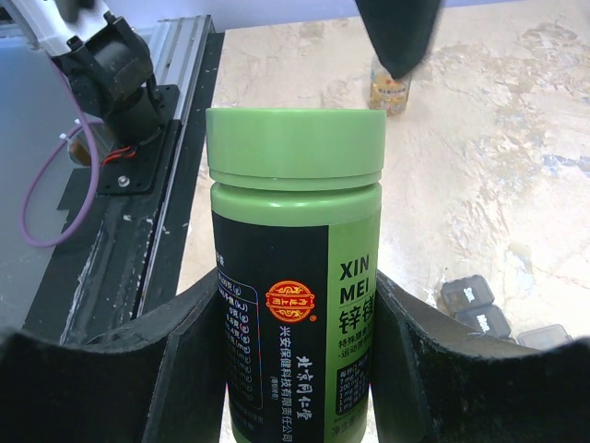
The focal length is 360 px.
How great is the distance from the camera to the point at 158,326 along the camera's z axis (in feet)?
0.268

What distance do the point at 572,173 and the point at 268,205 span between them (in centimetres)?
44.6

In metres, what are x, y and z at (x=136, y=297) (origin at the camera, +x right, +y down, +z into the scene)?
(-0.171, 0.073, 0.372)

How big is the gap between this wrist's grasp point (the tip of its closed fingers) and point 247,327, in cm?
5.4

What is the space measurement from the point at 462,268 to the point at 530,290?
0.062m

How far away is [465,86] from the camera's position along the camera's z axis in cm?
49.0

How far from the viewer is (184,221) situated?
42.2cm

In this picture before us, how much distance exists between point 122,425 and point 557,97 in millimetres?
577

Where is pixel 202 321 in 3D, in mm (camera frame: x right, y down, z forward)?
(-26, 24, 94)

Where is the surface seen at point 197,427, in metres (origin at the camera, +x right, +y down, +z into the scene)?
(-0.027, 0.051, 0.091)

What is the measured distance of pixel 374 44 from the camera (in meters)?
0.121

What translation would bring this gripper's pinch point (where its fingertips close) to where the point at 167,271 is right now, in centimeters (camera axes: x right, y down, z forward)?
(-14.4, 3.0, 23.9)

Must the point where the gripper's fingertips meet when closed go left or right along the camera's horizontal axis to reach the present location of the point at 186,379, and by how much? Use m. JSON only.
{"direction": "left", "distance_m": 0.025}

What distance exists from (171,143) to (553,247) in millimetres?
459

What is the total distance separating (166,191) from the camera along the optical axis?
447 mm

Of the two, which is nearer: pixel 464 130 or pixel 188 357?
pixel 188 357

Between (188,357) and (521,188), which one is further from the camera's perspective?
(521,188)

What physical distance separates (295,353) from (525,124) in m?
0.475

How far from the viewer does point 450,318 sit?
3.59 inches

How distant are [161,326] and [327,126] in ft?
0.190

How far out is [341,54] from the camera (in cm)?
55.6

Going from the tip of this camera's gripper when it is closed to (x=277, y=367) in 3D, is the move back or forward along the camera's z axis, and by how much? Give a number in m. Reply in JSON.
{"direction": "back", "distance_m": 0.052}

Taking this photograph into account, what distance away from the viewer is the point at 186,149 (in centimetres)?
48.5

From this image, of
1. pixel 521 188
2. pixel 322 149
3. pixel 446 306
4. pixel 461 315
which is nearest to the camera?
pixel 322 149

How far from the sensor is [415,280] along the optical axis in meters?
0.353

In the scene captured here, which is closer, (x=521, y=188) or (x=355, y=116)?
(x=355, y=116)

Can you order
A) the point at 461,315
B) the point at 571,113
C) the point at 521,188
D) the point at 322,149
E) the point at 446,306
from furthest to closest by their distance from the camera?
the point at 571,113 > the point at 521,188 > the point at 446,306 > the point at 461,315 > the point at 322,149
